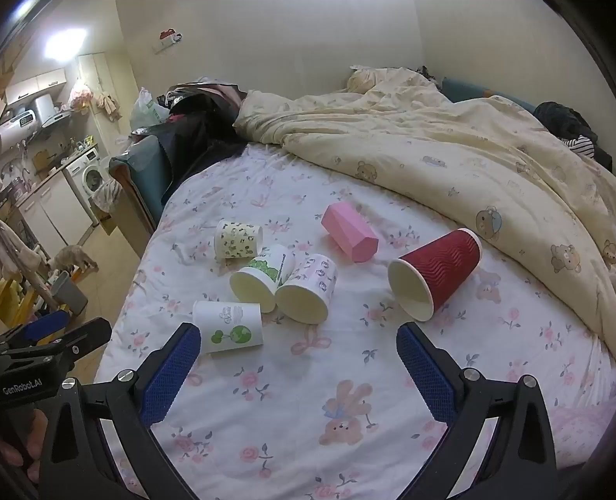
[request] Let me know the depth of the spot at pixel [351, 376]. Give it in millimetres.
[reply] 239mm.
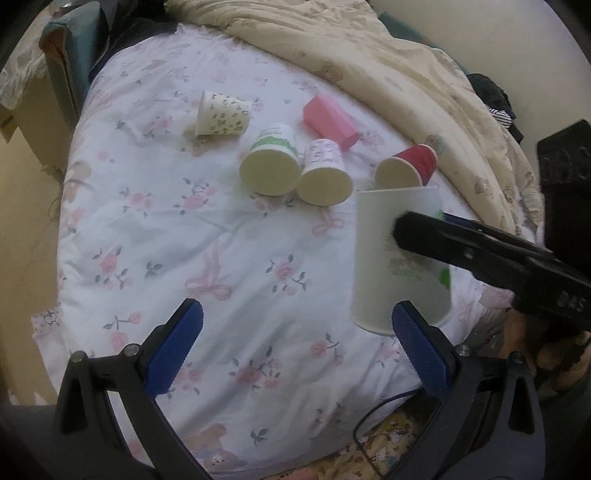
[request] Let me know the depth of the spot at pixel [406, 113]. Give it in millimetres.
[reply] 394mm.
